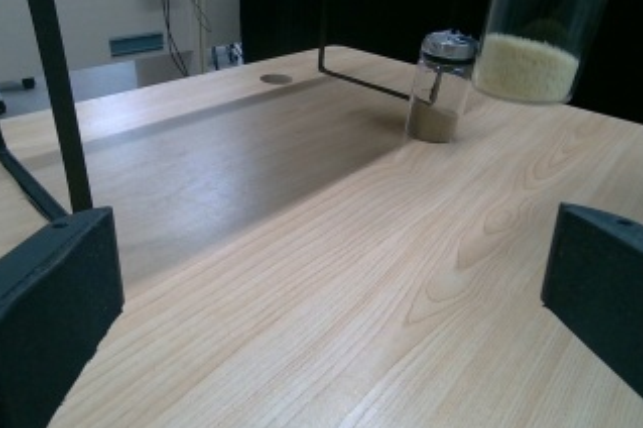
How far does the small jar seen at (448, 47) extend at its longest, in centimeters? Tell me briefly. In real life, the small jar seen at (448, 47) is about 11.9 cm long.
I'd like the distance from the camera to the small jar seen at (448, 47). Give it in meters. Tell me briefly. Along the camera's viewing axis, the small jar seen at (448, 47) is 0.457 m out.
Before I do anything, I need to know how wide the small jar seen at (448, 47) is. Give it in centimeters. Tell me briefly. The real width of the small jar seen at (448, 47) is roughly 5.9 cm.
